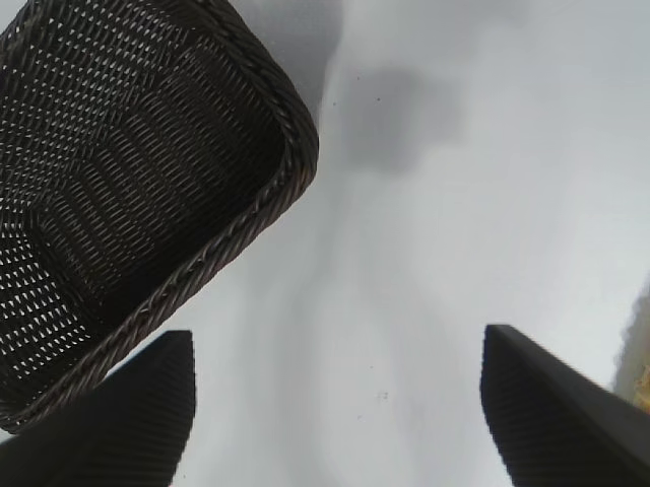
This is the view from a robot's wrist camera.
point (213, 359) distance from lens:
35 cm
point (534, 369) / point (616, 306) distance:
22 cm
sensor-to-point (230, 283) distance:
34 cm
